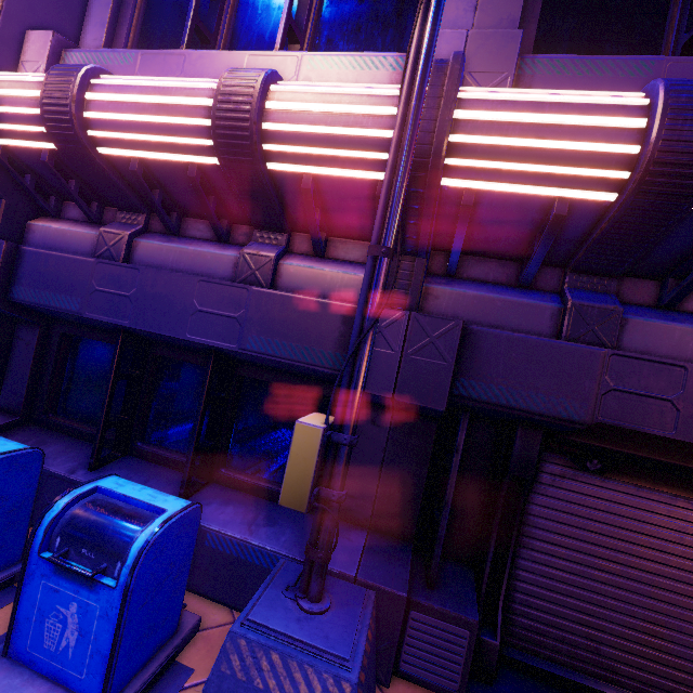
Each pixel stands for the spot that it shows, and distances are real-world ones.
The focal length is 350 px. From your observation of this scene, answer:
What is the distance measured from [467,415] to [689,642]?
268 cm

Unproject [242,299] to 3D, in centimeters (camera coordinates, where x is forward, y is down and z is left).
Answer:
(338, -46, 102)

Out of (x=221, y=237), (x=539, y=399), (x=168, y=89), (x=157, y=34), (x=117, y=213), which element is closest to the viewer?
(x=539, y=399)

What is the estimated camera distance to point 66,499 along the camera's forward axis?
8.03 ft

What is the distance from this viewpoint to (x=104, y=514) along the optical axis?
95.6 inches

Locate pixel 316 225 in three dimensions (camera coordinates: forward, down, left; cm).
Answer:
(332, -116, 29)

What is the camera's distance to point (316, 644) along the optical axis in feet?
5.89

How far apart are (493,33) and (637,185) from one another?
1.81m

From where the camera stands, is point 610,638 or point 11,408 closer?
point 610,638

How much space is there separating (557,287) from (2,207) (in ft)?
20.4

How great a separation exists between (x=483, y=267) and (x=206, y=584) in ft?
13.2

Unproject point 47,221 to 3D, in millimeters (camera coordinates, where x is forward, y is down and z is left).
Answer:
(4414, -1593, 3814)

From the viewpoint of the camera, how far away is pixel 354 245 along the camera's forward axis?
3643mm

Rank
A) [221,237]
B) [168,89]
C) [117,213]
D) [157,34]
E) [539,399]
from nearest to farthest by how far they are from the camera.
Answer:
[539,399] → [168,89] → [221,237] → [117,213] → [157,34]

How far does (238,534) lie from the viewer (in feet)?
10.7

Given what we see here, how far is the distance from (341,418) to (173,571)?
5.84ft

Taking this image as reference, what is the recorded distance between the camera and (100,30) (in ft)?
14.7

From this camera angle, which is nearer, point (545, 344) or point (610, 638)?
point (545, 344)

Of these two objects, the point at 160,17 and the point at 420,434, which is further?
the point at 160,17

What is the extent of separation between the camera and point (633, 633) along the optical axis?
3.04 metres

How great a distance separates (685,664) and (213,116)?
6070 millimetres

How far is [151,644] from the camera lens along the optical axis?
2445 millimetres

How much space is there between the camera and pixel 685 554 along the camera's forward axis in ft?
9.82
